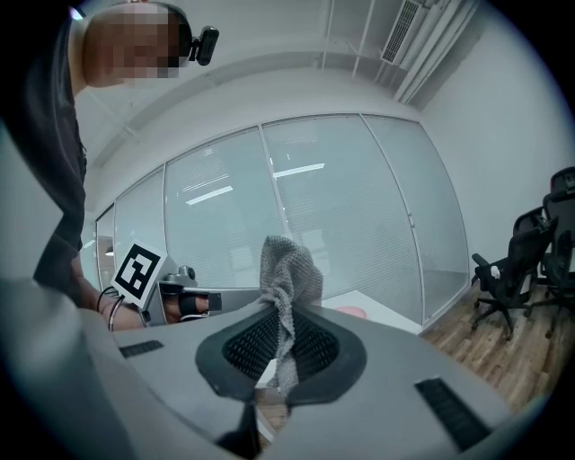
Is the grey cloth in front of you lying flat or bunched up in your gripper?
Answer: Bunched up in the gripper
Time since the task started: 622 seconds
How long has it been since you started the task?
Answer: 622 seconds
How far is the grey knitted cloth located at column 290, row 278 from where the picture was taken?
Answer: 0.102 m
What distance separates the spot at column 248, row 243 from the grey knitted cloth located at column 290, row 278?
Answer: 0.894 m
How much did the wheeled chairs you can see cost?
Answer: Can't tell from the photo
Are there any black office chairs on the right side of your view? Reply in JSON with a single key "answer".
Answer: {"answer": "yes"}
